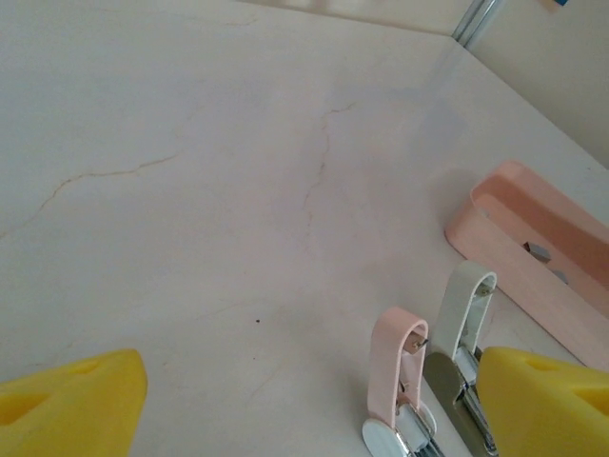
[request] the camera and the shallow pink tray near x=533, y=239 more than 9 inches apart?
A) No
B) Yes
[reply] B
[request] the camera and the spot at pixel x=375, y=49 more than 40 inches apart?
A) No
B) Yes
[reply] A
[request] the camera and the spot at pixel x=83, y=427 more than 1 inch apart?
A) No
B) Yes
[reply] B
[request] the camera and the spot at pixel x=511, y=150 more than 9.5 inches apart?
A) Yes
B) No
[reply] A
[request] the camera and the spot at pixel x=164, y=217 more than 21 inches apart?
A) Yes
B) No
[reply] B
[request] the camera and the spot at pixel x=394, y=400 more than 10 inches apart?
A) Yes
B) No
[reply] B
